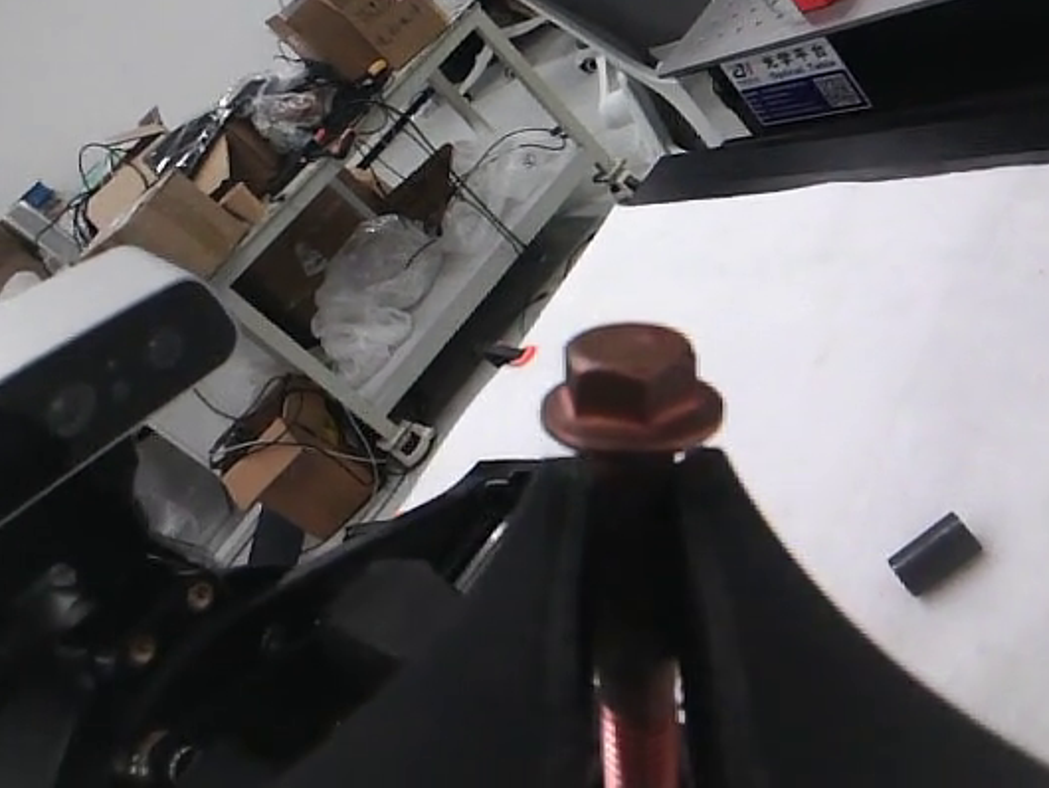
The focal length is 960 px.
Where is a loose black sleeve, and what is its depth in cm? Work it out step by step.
Pixel: (935, 551)
Endpoints: (901, 583), (970, 531)
Apparent size = √((970 − 901)² + (583 − 531)²) = 86 px
Physical size ≈ 3.5 cm
Distance from the camera = focal length × physical size / apparent size = 960 × 3.5 / 86 = 39.1 cm
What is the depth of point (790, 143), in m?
0.76
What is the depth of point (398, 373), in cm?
272.2
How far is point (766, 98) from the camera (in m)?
0.81
